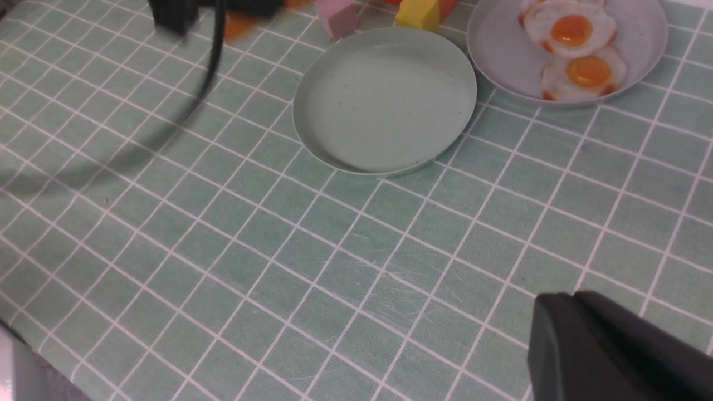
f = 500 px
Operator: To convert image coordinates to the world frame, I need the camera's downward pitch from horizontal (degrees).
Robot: 58
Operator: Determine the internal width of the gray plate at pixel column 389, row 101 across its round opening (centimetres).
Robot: 17.2
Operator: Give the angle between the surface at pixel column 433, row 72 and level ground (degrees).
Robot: 5
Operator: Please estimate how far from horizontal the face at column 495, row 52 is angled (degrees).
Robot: 4
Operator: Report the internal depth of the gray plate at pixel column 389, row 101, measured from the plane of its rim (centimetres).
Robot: 1.4
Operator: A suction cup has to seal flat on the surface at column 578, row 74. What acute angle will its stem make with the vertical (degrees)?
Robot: 6
